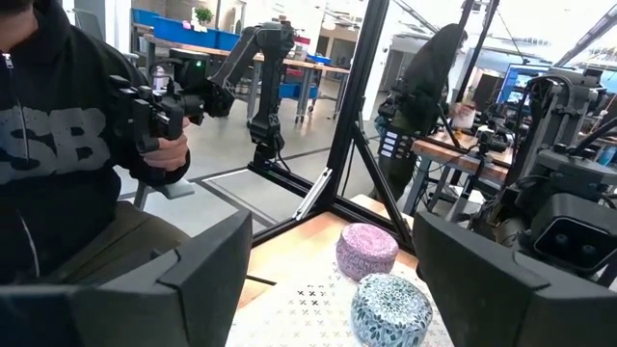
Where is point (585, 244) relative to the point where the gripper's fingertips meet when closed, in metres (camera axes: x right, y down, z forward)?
(0.198, 0.036, 0.124)

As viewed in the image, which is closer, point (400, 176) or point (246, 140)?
point (400, 176)

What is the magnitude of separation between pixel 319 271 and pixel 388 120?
1852 millimetres

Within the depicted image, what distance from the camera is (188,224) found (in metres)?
2.01

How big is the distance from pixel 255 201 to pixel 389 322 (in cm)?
230.2

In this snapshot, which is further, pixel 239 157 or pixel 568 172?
pixel 239 157

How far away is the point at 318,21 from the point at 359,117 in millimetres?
5058

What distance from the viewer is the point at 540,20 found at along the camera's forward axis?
4138mm

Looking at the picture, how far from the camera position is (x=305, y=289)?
0.29 metres

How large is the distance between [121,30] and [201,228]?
3.33 metres

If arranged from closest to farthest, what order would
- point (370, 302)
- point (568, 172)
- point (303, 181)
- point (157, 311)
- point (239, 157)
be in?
point (157, 311) → point (370, 302) → point (568, 172) → point (303, 181) → point (239, 157)

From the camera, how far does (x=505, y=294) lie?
65 millimetres

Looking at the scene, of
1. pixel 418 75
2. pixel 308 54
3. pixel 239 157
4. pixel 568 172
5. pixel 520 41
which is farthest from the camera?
pixel 308 54

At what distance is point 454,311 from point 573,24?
5.49m

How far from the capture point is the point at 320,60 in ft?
18.06

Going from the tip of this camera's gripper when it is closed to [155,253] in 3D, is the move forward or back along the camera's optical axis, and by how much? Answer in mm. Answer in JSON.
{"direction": "forward", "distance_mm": 336}

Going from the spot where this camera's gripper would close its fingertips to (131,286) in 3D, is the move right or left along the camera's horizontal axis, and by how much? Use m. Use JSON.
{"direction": "left", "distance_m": 0.043}

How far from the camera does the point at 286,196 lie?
2.71 meters

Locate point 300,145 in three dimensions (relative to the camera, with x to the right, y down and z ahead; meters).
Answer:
(-0.092, -0.341, 4.013)

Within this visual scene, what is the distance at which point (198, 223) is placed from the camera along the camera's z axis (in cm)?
204.5

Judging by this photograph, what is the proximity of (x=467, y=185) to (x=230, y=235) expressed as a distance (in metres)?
3.43

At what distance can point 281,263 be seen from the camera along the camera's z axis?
56.8cm

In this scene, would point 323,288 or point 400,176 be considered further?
point 400,176

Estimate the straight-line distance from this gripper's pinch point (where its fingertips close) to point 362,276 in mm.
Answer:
223

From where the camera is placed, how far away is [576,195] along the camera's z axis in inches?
11.21

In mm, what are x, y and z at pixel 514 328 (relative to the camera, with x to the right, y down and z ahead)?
(42, 32, 63)

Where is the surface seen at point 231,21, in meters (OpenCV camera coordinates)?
(-1.103, -2.189, 4.546)
